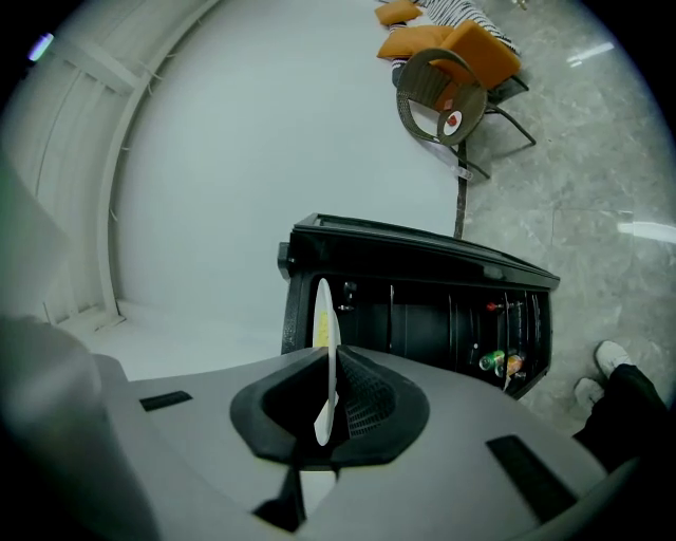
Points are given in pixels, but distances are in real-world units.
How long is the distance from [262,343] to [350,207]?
0.933m

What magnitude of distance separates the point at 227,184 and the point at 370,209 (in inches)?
30.12

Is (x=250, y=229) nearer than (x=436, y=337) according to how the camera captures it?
No

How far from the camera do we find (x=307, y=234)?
19.2 centimetres

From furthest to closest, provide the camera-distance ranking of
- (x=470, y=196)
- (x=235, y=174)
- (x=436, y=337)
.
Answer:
1. (x=470, y=196)
2. (x=235, y=174)
3. (x=436, y=337)

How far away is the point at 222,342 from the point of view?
84.1 cm

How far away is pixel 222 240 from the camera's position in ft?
2.404

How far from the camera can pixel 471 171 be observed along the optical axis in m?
0.782

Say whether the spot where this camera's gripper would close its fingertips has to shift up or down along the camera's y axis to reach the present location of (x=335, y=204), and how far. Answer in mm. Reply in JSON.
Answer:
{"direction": "up", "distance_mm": 391}

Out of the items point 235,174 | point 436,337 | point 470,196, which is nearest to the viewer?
point 436,337

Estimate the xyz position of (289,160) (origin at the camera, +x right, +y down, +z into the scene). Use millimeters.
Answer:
(-242, -558, 684)

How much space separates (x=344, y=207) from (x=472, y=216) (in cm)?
83.5

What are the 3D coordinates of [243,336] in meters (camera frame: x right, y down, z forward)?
(-0.578, 0.397, 0.848)

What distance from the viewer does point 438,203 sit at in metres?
0.837

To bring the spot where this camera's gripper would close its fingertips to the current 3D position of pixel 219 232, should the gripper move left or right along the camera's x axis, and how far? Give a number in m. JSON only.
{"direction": "left", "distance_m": 0.630}

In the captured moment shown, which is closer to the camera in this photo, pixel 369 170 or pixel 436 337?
pixel 436 337

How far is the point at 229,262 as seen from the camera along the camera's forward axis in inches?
30.01

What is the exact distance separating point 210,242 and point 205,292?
299 mm

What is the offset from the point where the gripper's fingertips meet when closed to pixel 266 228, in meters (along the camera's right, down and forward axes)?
(-0.355, -0.269, 0.643)

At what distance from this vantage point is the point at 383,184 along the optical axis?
0.775 metres

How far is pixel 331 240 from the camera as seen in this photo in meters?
0.201

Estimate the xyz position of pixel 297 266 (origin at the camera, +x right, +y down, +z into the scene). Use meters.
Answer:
(-0.061, -0.007, 0.232)

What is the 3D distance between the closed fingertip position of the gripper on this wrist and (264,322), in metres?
0.887

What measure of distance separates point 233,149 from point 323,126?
19.25 inches

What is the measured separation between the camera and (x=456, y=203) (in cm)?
85.3

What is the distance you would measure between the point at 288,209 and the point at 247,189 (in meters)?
0.245
